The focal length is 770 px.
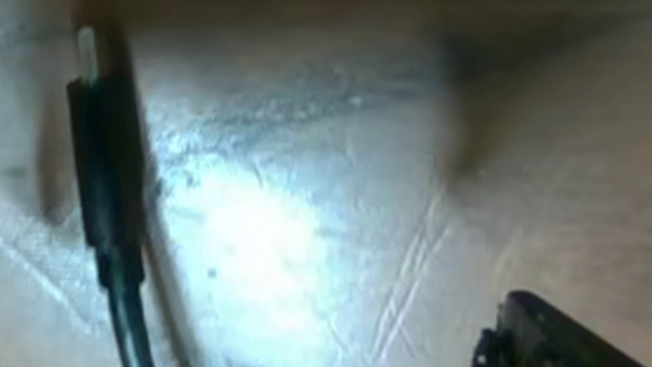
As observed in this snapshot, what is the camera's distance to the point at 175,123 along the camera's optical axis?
0.107 meters

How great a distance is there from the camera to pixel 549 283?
0.415ft

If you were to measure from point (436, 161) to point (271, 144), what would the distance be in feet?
0.078

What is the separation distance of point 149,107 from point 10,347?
1.96 inches

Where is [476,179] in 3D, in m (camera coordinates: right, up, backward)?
(0.021, 0.001, -0.116)

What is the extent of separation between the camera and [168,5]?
0.098 meters

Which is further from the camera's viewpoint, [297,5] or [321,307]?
[321,307]

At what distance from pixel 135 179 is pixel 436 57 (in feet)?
0.152

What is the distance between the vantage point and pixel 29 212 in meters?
0.111

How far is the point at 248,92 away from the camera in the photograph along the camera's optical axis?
10.6 cm

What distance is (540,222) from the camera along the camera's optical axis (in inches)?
4.76

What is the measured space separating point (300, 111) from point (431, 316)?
42 mm

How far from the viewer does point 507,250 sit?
0.403 ft

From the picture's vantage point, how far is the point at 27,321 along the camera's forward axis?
121mm

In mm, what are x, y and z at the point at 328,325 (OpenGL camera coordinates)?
(0, -22, -127)

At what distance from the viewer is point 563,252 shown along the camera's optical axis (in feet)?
0.407

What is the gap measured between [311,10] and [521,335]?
0.047 m

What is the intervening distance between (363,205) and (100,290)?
0.142ft

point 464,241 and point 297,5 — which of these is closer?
point 297,5

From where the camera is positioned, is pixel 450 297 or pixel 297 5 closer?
pixel 297 5

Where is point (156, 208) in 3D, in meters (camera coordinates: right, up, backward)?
(-0.026, -0.004, -0.113)
